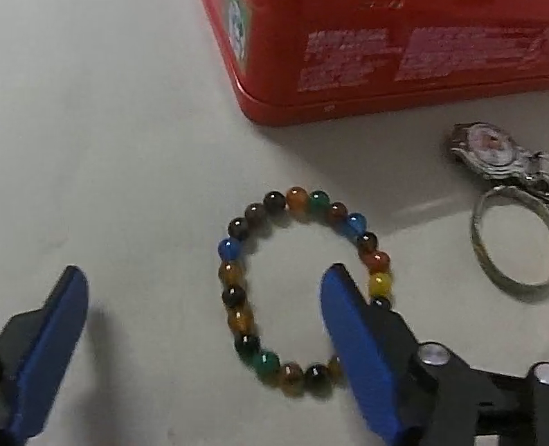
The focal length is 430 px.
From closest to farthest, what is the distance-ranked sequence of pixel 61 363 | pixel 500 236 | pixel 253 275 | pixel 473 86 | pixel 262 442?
pixel 61 363, pixel 262 442, pixel 253 275, pixel 500 236, pixel 473 86

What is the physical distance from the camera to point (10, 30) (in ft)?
0.574

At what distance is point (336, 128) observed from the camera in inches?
6.83

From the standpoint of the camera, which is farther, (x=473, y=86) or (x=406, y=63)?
(x=473, y=86)

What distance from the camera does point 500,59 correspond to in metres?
0.172

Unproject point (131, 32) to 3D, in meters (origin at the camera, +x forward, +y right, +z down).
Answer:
(0.184, -0.068, -0.093)

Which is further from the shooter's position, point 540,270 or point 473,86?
point 473,86

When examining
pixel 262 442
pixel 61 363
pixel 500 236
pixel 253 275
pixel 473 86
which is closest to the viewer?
pixel 61 363

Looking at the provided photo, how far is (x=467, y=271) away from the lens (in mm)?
151

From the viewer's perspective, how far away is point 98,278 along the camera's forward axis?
5.10 inches

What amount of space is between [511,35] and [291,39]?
11.0 centimetres

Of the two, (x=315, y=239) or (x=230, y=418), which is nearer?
(x=230, y=418)

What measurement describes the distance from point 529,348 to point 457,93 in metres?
0.120

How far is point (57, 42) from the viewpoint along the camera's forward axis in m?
0.175

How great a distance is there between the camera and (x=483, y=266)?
152 millimetres

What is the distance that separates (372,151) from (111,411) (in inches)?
5.34

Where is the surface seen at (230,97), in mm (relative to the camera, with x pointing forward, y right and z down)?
(173, -18, -52)

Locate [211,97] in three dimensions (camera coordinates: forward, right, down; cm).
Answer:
(17.1, -2.6, -5.2)

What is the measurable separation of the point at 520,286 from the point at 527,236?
0.084ft

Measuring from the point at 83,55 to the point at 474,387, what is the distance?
0.648 ft

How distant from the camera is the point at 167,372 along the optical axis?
0.120 meters

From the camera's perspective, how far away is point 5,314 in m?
0.118

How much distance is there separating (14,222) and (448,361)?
142mm
